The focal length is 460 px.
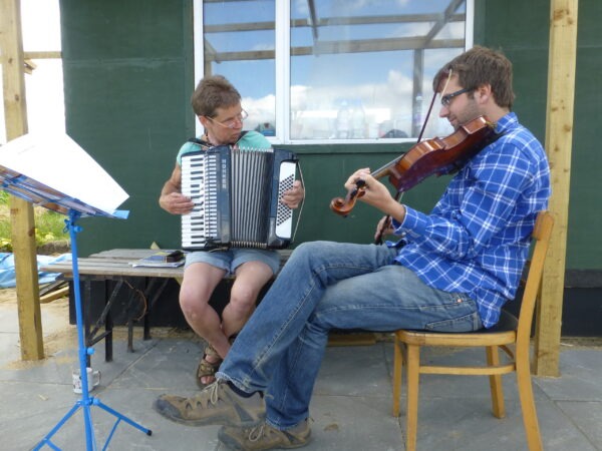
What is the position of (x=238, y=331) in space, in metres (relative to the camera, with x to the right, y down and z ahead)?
(-0.32, 0.55, 2.39)

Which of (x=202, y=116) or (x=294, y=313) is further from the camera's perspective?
(x=202, y=116)

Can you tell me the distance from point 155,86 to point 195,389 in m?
2.07

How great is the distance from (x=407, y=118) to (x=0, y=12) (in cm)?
256

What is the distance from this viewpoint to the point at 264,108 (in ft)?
10.9

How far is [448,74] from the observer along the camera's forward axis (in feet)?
5.74

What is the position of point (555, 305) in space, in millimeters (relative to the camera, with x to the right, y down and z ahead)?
(1366, 429, 2492)

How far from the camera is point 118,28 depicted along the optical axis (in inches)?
128

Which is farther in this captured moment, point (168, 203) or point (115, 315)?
point (115, 315)

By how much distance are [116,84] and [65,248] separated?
425 cm

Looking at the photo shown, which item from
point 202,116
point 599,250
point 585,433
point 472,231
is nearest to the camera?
point 472,231

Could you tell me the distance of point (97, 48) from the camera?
3.27 m

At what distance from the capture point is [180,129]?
3.29m

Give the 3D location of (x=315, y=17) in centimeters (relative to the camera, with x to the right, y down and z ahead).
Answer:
(10, -145, 323)

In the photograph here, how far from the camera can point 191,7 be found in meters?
3.20

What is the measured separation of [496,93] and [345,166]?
5.09ft

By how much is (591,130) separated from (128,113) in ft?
10.3

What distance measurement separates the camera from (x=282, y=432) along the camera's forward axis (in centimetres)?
182

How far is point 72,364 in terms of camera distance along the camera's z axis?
2754 millimetres

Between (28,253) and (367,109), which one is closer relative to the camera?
(28,253)

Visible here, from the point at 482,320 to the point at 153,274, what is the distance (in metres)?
1.75

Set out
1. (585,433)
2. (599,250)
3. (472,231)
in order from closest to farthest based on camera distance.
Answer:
(472,231), (585,433), (599,250)

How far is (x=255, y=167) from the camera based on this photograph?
7.77 ft
